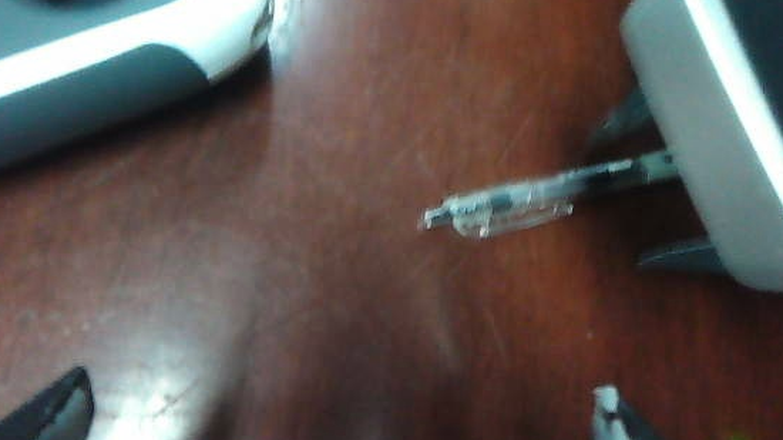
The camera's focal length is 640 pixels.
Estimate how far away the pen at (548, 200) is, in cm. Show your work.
Physical size ≈ 1.5 cm
Edge pixels: (544, 179), (553, 219)
Size in pixels = sqrt((553 - 544)^2 + (219 - 179)^2) = 41 px
Distance from the camera = focal length * physical size / size in pixels = 640 * 1.5 / 41 = 23.4 cm
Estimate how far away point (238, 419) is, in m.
0.19
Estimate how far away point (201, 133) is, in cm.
22.7
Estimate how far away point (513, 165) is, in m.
0.24
